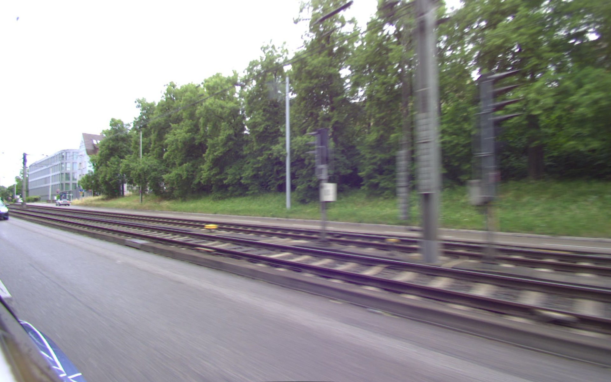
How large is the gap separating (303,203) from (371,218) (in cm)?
774

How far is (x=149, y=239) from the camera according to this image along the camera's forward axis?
1062cm

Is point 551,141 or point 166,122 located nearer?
point 551,141

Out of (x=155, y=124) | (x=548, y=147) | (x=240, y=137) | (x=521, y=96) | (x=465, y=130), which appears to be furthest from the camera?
(x=155, y=124)

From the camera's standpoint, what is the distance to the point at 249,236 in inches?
450

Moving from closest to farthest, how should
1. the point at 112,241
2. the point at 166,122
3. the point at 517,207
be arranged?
the point at 112,241, the point at 517,207, the point at 166,122

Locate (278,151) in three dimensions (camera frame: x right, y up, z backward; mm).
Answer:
(-1856, 3160, -26495)

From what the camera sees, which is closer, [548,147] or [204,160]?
[548,147]

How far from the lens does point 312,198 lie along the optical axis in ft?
84.3

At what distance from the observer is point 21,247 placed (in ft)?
31.4

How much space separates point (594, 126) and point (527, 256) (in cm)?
1147

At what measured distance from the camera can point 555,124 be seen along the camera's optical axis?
25.2 metres

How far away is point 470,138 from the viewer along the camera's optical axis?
62.2ft

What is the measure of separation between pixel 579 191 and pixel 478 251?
39.1 feet

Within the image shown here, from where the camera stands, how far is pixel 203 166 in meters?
38.4

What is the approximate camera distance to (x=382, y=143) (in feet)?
76.5

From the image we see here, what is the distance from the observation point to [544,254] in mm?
7711

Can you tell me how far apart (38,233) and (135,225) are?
427 cm

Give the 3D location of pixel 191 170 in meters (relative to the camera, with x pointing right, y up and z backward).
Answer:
(-13.06, 2.24, -37.83)

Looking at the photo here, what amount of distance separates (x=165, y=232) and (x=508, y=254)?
12.0 m

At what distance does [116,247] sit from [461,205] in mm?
17127

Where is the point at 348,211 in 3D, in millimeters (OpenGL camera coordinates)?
(3231, -1418, -21250)

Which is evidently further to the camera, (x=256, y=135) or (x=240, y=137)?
(x=240, y=137)
